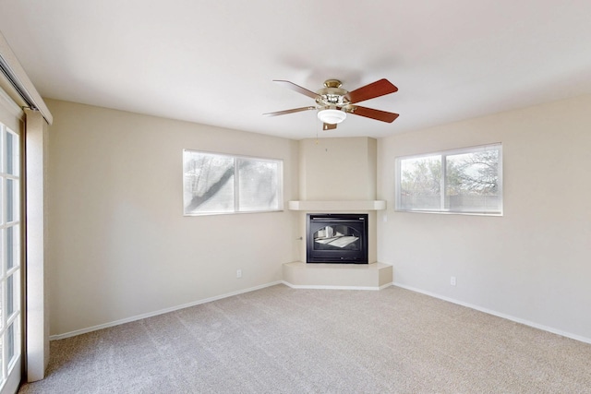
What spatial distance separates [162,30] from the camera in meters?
1.70

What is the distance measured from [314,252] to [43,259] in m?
3.44

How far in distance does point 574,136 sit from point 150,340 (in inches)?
189

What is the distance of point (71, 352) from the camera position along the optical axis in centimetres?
261

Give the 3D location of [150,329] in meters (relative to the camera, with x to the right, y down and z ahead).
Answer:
(-1.60, 1.46, 3.06)

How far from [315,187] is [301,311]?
2.07 metres

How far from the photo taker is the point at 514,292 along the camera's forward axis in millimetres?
3281

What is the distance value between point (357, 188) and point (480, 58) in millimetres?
2831

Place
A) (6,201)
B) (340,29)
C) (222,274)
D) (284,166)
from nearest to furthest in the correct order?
(340,29) → (6,201) → (222,274) → (284,166)

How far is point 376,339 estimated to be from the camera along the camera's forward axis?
9.27ft

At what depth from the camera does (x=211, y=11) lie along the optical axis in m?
1.53

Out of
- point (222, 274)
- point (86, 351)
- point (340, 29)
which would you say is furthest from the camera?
point (222, 274)

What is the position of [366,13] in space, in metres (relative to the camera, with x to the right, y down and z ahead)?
(0.39, -1.01, 1.54)

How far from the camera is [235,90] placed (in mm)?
2650

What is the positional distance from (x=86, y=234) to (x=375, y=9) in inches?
134

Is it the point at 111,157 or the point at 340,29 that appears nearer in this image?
the point at 340,29

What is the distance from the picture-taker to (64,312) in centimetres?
290

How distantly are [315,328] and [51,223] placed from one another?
2968 millimetres

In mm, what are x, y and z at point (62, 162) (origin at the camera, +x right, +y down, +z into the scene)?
(-2429, -356, 2898)

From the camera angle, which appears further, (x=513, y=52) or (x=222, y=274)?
(x=222, y=274)

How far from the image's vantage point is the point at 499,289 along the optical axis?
134 inches

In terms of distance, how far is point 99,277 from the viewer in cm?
309
